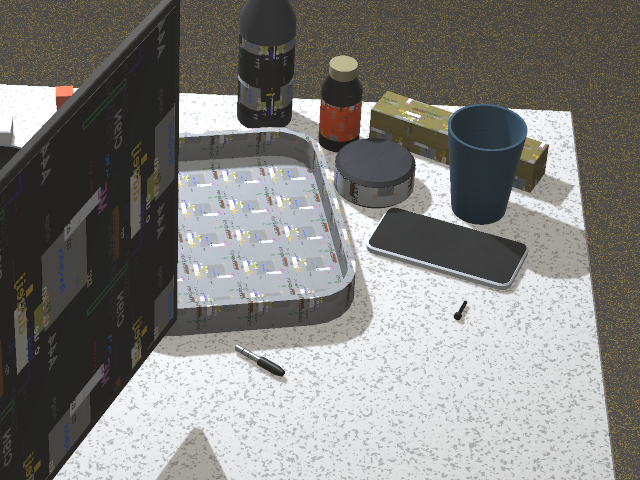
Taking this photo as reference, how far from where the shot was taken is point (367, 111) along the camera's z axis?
98.63 inches

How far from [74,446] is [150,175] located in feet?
0.803

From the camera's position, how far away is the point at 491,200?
2.333m

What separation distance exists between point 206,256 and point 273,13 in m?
0.278

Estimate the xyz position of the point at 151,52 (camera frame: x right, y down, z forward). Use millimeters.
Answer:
(-138, -154, 1860)

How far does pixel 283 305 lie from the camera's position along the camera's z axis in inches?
86.54

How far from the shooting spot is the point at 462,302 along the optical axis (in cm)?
225.9

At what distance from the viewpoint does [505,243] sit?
232.2 cm

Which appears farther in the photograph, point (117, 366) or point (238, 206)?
point (238, 206)

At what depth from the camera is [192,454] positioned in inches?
81.62

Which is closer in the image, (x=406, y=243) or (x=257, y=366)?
(x=257, y=366)

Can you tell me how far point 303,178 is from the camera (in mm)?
2400

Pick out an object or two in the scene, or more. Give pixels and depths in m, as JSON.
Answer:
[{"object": "cup", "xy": [483, 160], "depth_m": 2.292}, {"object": "tray", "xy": [258, 233], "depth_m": 2.324}]

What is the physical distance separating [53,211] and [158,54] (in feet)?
0.601

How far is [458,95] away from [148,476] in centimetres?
203.2

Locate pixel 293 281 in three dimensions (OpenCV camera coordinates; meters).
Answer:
(-0.027, 0.042, 2.267)

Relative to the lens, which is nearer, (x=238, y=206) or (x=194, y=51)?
(x=238, y=206)

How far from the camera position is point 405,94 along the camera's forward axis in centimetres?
398.0
